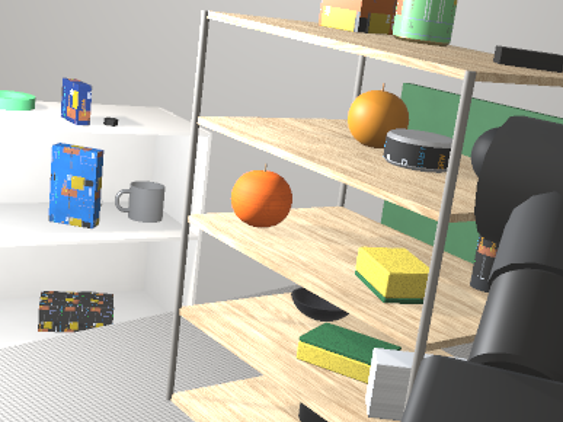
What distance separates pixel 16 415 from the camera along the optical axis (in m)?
1.22

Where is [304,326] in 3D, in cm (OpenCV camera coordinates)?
(3.2, 16.1, 125.9)

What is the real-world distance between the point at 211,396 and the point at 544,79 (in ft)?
2.26

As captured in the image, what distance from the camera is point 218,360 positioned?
146.2cm

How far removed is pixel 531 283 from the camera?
440mm

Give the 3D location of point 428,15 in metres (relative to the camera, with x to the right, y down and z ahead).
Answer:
(0.180, -0.239, 1.116)

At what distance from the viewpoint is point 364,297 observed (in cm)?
100.1

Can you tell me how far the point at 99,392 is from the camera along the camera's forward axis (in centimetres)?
130.9

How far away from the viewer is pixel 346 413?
3.332 feet

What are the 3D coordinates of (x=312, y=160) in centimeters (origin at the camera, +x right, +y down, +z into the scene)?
(3.4, -5.6, 101.9)

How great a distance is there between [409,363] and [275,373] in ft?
0.59

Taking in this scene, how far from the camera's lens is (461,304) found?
1.02 metres

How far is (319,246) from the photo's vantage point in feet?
3.85

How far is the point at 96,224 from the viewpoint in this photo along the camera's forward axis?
2.05m
